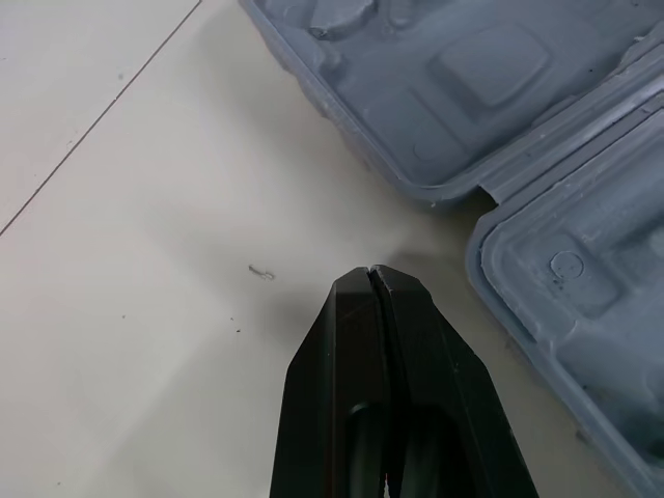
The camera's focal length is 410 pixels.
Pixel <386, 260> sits 12.0 centimeters from the camera.
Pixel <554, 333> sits 9.4 centimeters from the camera.
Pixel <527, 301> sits 9.6 centimeters from the camera.
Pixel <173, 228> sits 14.5 centimeters from the camera.
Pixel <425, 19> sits 14.2 centimeters from the camera.
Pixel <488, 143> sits 12.0 centimeters from the camera.
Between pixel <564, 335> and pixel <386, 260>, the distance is 4.9 centimeters.
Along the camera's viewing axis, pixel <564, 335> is 9.4 centimeters out.
